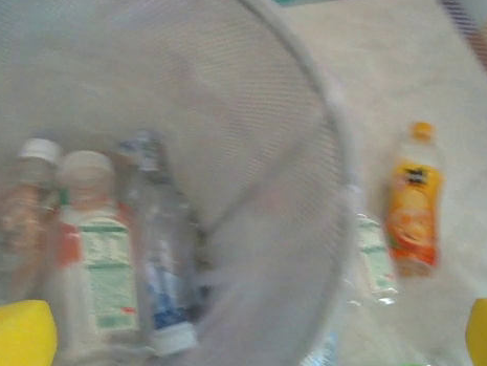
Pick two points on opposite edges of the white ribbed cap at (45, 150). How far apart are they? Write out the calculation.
Physical span ≈ 3.1 cm
Opposite edges: (22, 146), (60, 153)
Span in pixels = √((60 - 22)² + (153 - 146)²) = 39 px
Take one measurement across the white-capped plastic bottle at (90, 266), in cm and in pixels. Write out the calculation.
Physical span ≈ 5.2 cm
Opposite edges: (54, 271), (140, 260)
Span in pixels = √((140 - 54)² + (271 - 260)²) = 87 px
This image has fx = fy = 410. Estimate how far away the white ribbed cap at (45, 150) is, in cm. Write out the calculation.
Depth = focal length × physical span / span in pixels = 410 × 3.1 / 39 = 32.6 cm
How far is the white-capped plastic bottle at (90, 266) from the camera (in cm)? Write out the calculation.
Depth = focal length × physical span / span in pixels = 410 × 5.2 / 87 = 24.5 cm
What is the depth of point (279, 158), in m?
0.25
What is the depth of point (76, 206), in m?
0.29
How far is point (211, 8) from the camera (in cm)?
23.5
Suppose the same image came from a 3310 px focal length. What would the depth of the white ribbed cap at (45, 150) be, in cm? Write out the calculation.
Depth = focal length × physical span / span in pixels = 3310 × 3.1 / 39 = 263.1 cm
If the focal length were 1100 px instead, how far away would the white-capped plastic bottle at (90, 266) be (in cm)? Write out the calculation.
Depth = focal length × physical span / span in pixels = 1100 × 5.2 / 87 = 65.7 cm
